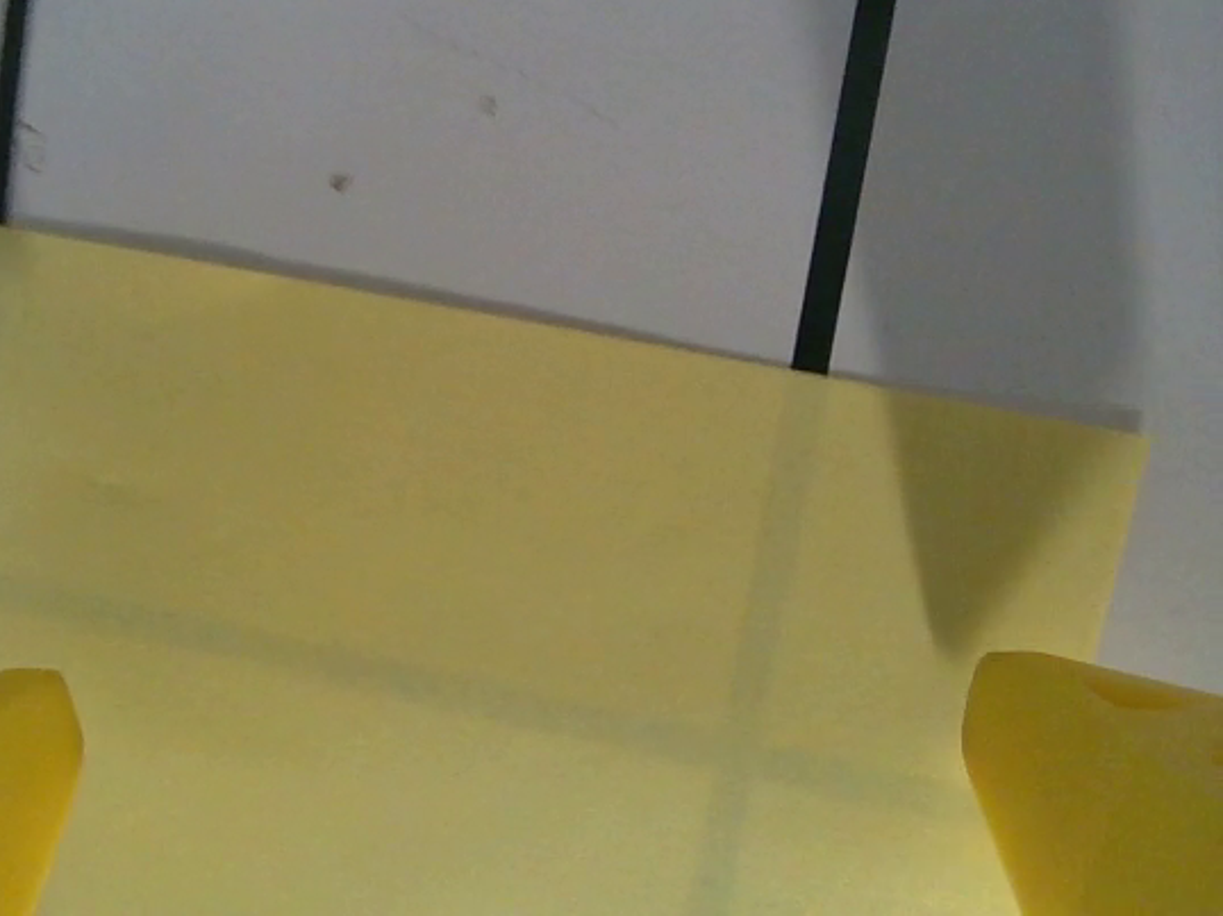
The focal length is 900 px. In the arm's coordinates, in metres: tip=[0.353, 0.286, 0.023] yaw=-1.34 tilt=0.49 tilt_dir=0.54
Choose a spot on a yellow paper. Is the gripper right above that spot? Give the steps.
Yellow paper: pixel (437, 610)
Going straight down, the gripper lands at: (529, 675)
Gap right in the picture ≈ -0.011 m
Gap up in the picture ≈ 0.008 m
Picture right, in the arm's axes = (cos(yaw), sin(yaw)) = (cos(-1.34), sin(-1.34)) = (0.229, -0.973)
Picture up, in the arm's axes = (-sin(yaw), cos(yaw)) = (0.973, 0.229)
Move = gap right × picture right + gap up × picture up = -0.011 × (0.229, -0.973) + 0.008 × (0.973, 0.229) = (0.005, 0.013) m
New position = tip + move = (0.353, 0.286) + (0.005, 0.013) = (0.358, 0.299) m
Distance to move = √(0.005² + 0.013²) = 0.014 m
Lined up (within 0.02 m)? 0.014 < 0.02, so yes
